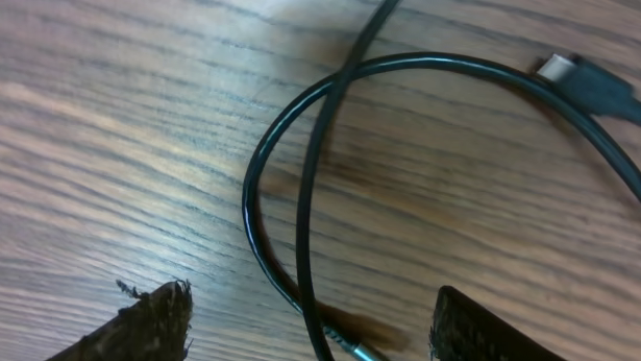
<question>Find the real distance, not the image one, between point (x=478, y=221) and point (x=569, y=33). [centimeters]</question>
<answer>approx. 6.9 centimetres</answer>
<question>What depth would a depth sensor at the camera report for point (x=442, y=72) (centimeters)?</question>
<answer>approx. 11.2 centimetres</answer>
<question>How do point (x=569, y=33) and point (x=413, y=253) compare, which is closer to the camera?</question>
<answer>point (x=569, y=33)</answer>
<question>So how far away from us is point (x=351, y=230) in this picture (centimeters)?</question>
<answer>approx. 13.1 centimetres</answer>
